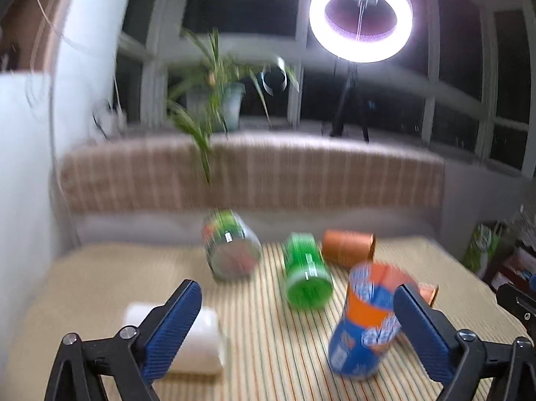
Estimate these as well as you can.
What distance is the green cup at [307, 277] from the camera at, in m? 0.288
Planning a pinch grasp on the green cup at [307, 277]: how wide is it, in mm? 61
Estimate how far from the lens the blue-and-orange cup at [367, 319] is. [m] 0.175
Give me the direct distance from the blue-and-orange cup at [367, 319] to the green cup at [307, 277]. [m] 0.122
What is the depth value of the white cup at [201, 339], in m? 0.181
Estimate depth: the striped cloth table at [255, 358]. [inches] 9.1
